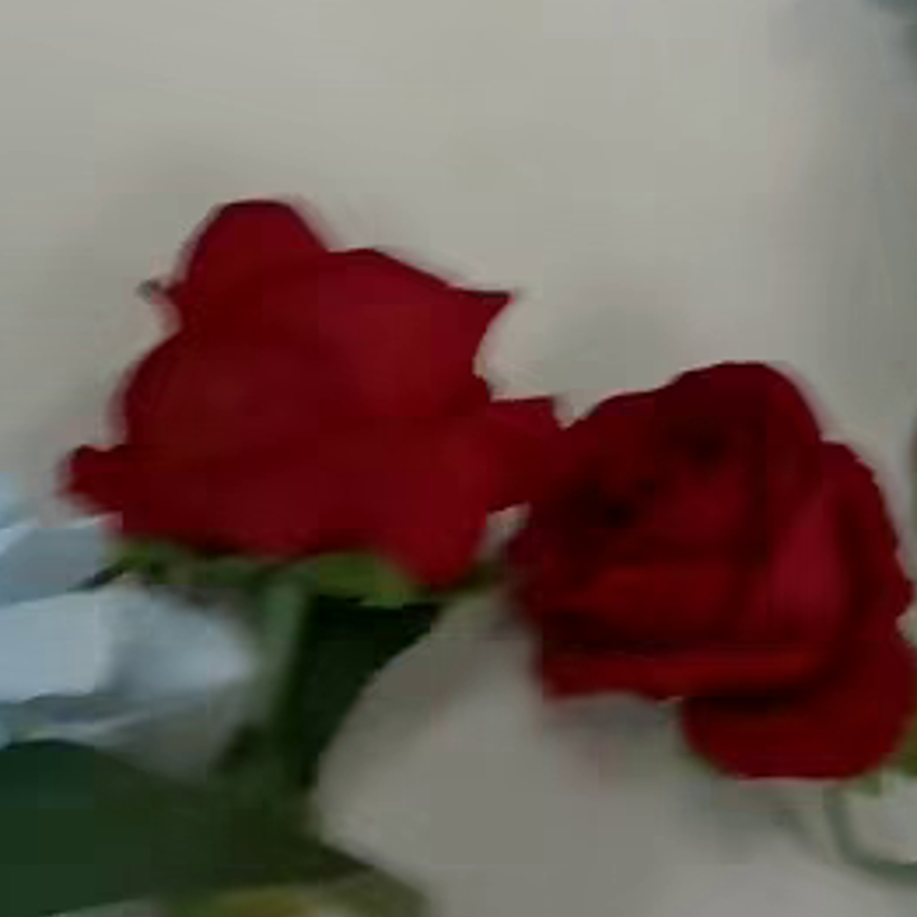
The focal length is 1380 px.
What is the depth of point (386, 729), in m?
0.286
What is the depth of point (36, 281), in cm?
28.0
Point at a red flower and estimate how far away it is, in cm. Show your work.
Location: (722, 551)
Endpoints: (649, 392), (772, 775)
Apparent size = √((772 − 649)² + (775 − 392)²) = 402 px
Actual size ≈ 8.2 cm
Depth = focal length × actual size ÷ apparent size = 1380 × 8.2 ÷ 402 = 28.1 cm
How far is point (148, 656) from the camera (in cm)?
22.2
